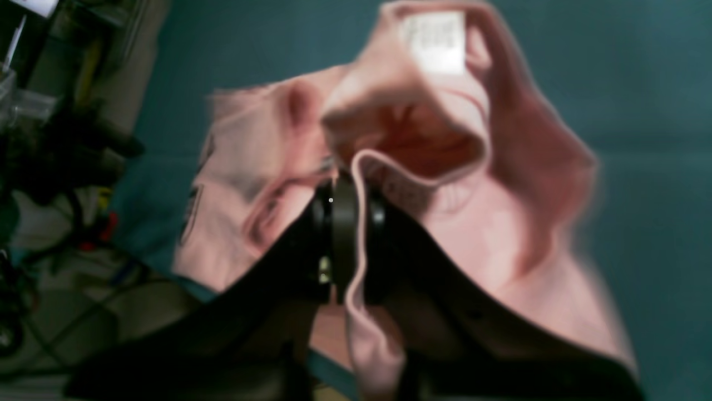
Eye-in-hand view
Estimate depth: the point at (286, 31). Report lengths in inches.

about 14.0 inches

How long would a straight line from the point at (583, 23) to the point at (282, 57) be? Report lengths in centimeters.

about 28.8 centimeters

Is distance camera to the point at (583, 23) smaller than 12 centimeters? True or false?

false

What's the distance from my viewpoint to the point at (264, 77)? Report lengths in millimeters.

about 367 millimeters

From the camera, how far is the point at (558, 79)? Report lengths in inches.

about 6.8 inches

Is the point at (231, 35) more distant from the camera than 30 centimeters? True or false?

true

